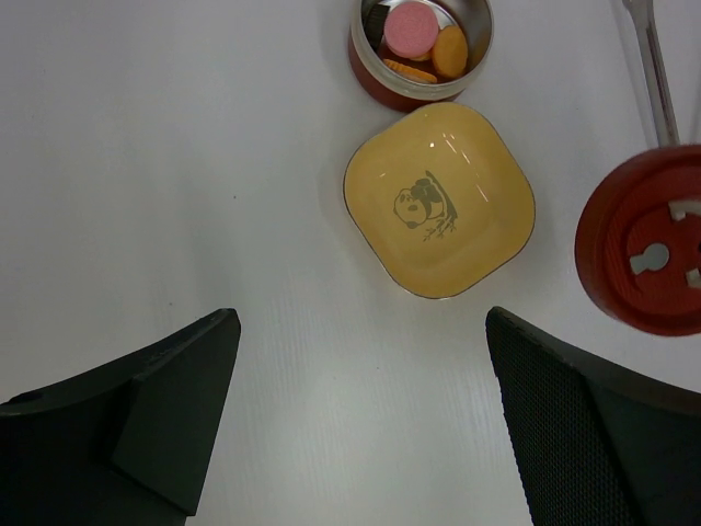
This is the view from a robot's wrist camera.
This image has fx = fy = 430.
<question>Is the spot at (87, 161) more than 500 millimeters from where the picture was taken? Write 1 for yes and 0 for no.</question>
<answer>0</answer>
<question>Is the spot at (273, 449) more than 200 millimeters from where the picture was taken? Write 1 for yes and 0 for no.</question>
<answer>1</answer>
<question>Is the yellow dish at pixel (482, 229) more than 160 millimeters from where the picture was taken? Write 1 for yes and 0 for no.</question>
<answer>1</answer>
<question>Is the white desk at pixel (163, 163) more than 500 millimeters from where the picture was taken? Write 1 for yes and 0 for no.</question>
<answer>0</answer>
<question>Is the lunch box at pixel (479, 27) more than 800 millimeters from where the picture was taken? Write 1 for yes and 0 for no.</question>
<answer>0</answer>
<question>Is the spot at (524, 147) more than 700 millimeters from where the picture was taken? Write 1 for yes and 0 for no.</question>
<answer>0</answer>
